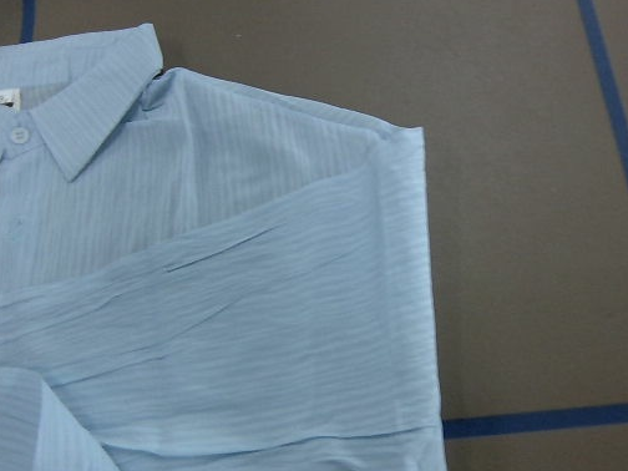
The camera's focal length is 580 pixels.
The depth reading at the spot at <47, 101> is 41 cm.
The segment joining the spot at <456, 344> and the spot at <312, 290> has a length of 9 cm.
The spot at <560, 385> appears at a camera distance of 30 cm.
